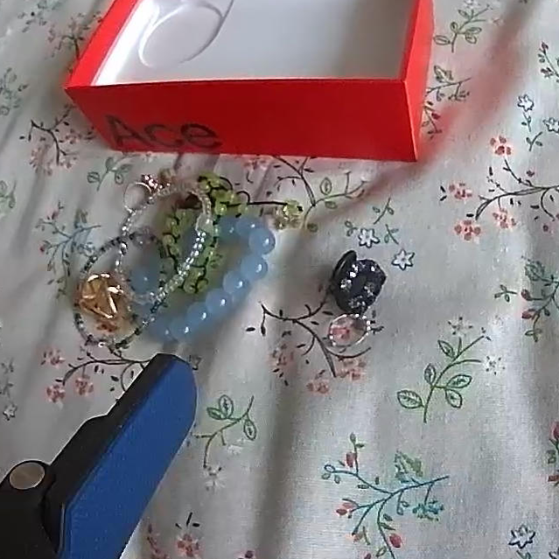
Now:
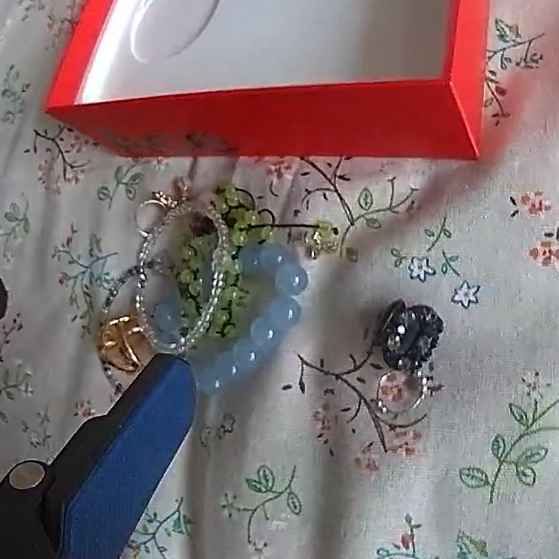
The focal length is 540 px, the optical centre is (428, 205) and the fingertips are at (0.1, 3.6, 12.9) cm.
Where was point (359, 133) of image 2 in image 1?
[324, 133]
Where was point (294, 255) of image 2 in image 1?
[265, 224]
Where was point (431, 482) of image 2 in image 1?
[373, 404]
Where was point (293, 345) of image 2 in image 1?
[258, 296]
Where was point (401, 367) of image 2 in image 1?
[350, 309]
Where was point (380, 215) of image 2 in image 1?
[337, 199]
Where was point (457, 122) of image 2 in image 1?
[405, 121]
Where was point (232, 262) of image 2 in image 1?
[212, 226]
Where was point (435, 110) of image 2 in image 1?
[389, 109]
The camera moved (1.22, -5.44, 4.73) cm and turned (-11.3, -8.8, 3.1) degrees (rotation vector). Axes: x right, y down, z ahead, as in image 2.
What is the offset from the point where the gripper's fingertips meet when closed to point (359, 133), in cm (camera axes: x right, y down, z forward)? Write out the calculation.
Same point in image 1: (324, 133)
Lens distortion: small
With the camera's turn undone = (324, 133) rotated by (11.3, 8.8, -3.1) degrees = (399, 26)
Parallax in y = 26 - 133 = -107 px
Pixels from centre = 26 - 205 = -179 px
Depth = (focal length · move down - pixels from centre · move ahead) / parallax = (540 · (-5.44) - (-179) · 4.73) / (-107) = (-2937.6 - (-846.67)) / (-107) = -2090.93 / (-107) = 19.5 cm
Right of the camera = (x - centre x) · depth / focal length = (359 - 428) · 19.5 / 540 = -2.5 cm
Down from the camera = (y - centre y) · depth / focal length = (133 - 205) · 19.5 / 540 = -2.6 cm
Offset = (right, down, depth) - fingertips = (-2.5, -2.6, 19.5) - (0.1, 3.6, 12.9) = (-2.6, -6.2, 6.6) cm
Between the fingers? no
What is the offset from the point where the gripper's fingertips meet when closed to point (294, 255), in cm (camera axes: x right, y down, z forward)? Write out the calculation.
Same point in image 1: (265, 224)
Lens distortion: small
With the camera's turn undone = (265, 224) rotated by (11.3, 8.8, -3.1) degrees = (349, 124)
Parallax in y = 124 - 255 = -131 px
Pixels from centre = 124 - 205 = -81 px
Depth = (focal length · move down - pixels from centre · move ahead) / parallax = (540 · (-5.44) - (-81) · 4.73) / (-131) = (-2937.6 - (-383.13)) / (-131) = -2554.47 / (-131) = 19.5 cm
Right of the camera ≈ -5.0 cm
Down from the camera ≈ 1.8 cm
Offset = (right, down, depth) - fingertips = (-5.0, 1.8, 19.5) - (0.1, 3.6, 12.9) = (-5.1, -1.8, 6.6) cm
Between the fingers? no
